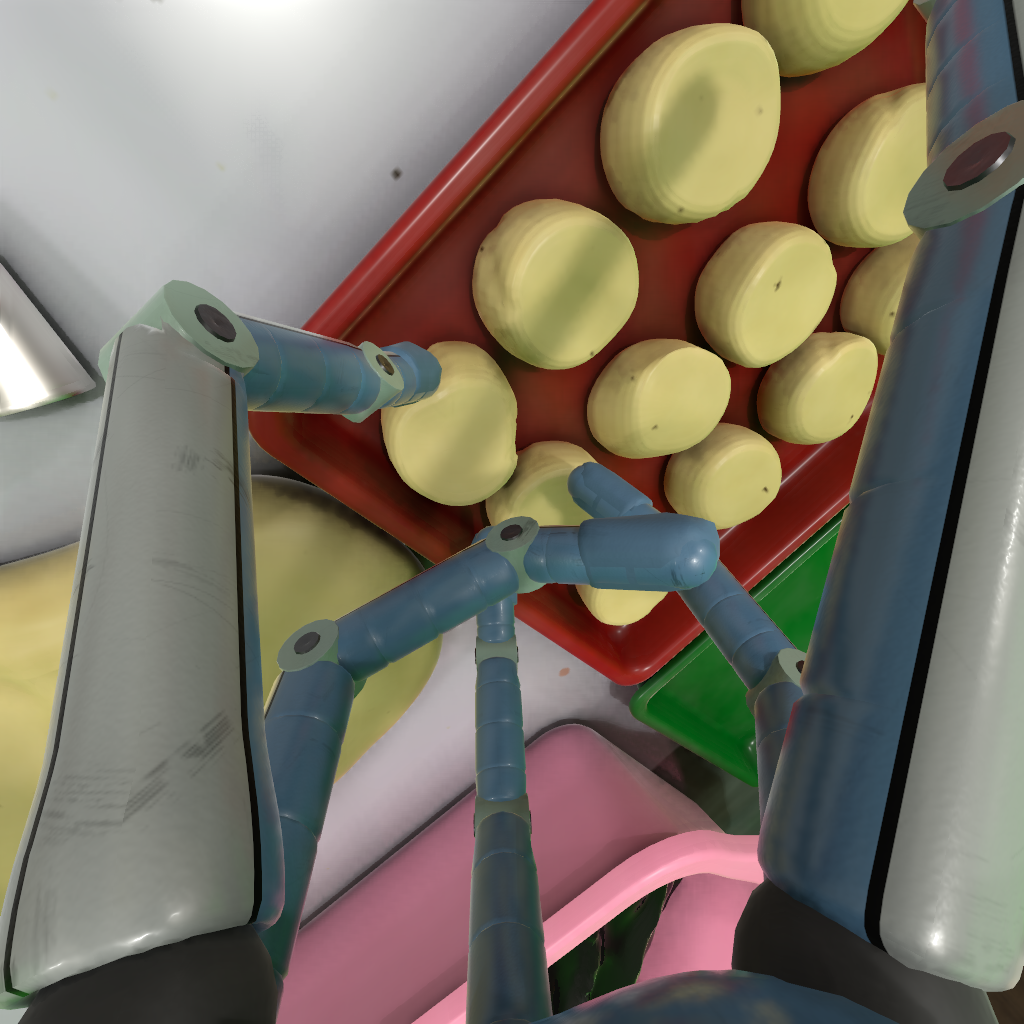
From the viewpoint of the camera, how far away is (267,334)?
84mm

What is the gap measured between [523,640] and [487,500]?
105mm

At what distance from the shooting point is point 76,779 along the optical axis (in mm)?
38

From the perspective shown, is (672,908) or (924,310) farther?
(672,908)

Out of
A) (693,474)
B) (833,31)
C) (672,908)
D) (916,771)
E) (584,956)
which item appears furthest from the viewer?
(672,908)

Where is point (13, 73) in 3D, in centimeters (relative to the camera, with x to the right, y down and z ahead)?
(-12.1, -10.6, 13.6)

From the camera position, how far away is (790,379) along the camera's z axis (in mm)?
239

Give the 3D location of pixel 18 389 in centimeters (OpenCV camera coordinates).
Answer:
(-12.7, -3.2, 14.4)

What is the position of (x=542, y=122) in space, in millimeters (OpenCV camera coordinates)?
(9, -121, 174)

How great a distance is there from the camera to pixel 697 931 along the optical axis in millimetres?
437

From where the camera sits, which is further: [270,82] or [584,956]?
[584,956]

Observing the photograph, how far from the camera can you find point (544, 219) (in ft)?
0.548

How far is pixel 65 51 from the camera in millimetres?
137

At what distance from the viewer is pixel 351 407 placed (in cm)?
11.1

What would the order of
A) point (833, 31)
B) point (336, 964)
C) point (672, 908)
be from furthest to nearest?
1. point (672, 908)
2. point (336, 964)
3. point (833, 31)

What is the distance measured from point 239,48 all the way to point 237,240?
0.153ft

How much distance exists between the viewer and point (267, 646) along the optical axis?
0.193 metres

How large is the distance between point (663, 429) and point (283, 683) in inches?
6.42

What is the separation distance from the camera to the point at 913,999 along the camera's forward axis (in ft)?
0.103

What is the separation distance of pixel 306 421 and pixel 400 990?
289mm

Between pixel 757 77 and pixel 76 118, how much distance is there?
0.188m

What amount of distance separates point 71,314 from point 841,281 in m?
0.291
